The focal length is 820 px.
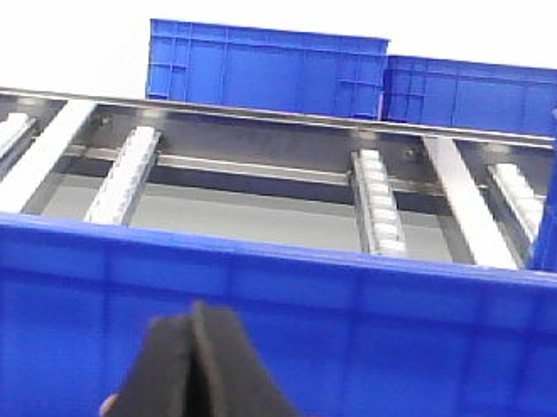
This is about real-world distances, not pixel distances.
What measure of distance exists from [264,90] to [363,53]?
0.533 ft

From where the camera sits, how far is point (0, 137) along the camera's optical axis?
0.983 meters

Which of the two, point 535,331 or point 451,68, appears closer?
point 535,331

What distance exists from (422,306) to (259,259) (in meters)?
0.088

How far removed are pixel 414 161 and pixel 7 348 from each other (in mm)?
674

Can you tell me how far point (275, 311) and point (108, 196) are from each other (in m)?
0.458

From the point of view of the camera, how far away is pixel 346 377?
0.468 metres

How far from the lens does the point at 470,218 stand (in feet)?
2.797

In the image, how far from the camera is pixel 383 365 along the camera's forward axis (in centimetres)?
46.4

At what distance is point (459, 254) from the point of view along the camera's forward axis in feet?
2.717

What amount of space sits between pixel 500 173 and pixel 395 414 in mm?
583

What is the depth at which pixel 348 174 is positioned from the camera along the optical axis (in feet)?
3.484

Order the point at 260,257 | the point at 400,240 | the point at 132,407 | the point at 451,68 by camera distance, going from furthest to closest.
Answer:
the point at 451,68 → the point at 400,240 → the point at 260,257 → the point at 132,407

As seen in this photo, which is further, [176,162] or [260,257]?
[176,162]

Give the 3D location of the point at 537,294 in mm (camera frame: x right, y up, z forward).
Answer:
(130, -43, 444)

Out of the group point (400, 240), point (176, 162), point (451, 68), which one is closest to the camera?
point (400, 240)

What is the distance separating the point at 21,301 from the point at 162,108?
589 millimetres

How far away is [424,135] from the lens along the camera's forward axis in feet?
3.346

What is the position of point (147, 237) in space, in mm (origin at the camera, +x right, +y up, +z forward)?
(-70, -16, 441)

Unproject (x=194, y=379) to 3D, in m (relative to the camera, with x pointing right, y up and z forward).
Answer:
(-0.010, -0.020, 0.097)

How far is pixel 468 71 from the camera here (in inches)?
60.13

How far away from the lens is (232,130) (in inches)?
41.34

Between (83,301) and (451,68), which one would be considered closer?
(83,301)
